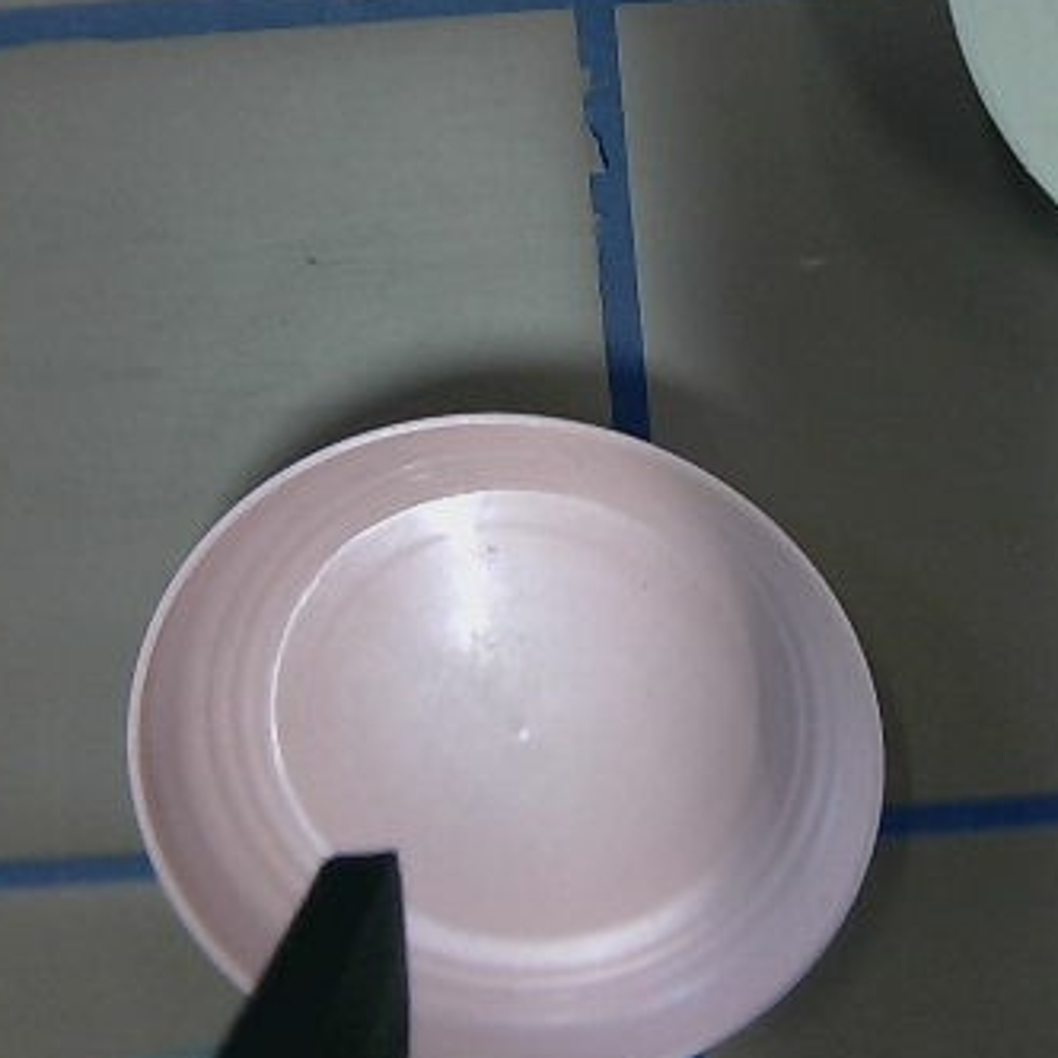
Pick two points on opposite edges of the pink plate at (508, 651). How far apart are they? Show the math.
Real size: about 20.3 cm
Opposite edges: (179, 571), (836, 923)
Apparent size = sqrt((836 - 179)^2 + (923 - 571)^2) = 745 px
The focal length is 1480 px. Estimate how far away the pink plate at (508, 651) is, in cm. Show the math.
Depth = focal length * real size / apparent size = 1480 * 20.3 / 745 = 40.3 cm
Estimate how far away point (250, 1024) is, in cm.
11.4
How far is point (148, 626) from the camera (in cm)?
41.7
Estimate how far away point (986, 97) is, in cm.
35.1
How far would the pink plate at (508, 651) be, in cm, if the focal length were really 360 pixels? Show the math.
Depth = focal length * real size / apparent size = 360 * 20.3 / 745 = 9.8 cm
